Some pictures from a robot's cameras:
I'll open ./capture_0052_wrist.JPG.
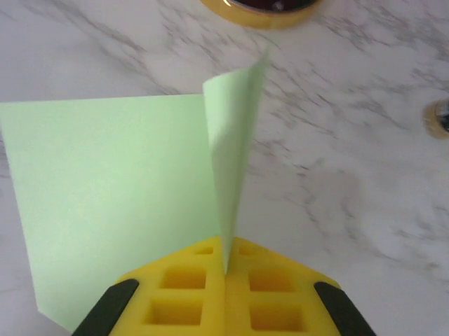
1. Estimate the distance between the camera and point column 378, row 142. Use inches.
approx. 10.3 inches
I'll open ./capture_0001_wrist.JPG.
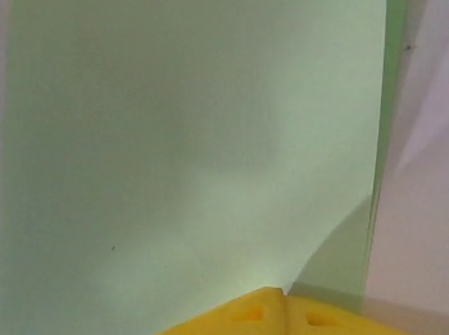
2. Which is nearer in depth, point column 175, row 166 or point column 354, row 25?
point column 354, row 25
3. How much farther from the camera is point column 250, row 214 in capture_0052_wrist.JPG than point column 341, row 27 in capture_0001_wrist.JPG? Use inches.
6.4 inches
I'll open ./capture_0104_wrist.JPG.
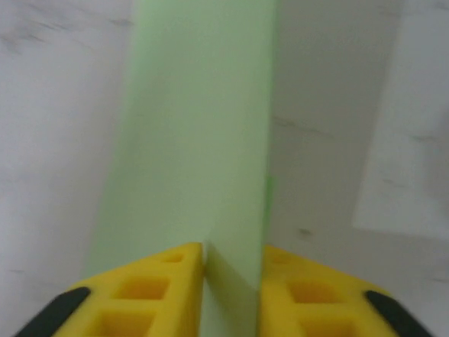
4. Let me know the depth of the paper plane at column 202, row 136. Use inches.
approx. 5.0 inches
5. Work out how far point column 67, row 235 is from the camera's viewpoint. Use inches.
approx. 5.5 inches
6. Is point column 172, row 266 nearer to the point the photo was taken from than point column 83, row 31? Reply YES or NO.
YES
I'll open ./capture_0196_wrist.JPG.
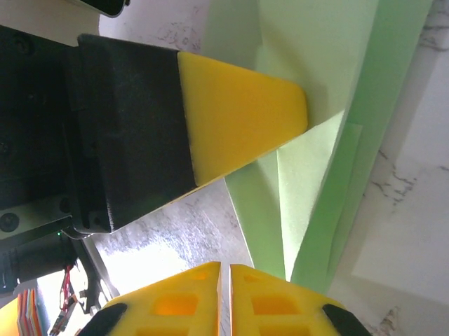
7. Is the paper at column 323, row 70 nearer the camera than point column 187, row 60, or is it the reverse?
point column 187, row 60
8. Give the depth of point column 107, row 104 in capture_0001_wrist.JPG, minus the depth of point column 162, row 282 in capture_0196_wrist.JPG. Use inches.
0.8 inches
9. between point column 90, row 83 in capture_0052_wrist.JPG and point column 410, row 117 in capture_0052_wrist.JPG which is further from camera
point column 410, row 117 in capture_0052_wrist.JPG
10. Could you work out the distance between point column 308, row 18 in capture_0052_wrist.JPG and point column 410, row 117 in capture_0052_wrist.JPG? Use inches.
approx. 5.6 inches
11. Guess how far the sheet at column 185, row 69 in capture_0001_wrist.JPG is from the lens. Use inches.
approx. 3.3 inches
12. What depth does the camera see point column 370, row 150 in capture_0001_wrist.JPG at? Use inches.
approx. 2.6 inches
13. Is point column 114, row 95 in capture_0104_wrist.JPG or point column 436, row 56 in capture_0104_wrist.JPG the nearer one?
point column 436, row 56 in capture_0104_wrist.JPG
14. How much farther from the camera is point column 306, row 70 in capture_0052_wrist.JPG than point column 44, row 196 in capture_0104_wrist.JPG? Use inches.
4.5 inches
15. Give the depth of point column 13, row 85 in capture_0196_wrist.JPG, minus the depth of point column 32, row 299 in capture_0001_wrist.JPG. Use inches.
-1.8 inches
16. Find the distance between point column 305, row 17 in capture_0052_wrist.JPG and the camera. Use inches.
approx. 10.1 inches
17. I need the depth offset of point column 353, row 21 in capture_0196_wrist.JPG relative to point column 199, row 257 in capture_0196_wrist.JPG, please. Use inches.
approx. -3.0 inches
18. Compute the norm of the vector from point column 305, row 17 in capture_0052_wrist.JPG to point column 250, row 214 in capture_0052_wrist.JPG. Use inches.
approx. 7.5 inches
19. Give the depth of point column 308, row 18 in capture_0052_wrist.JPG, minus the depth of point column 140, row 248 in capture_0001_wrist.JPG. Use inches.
6.6 inches
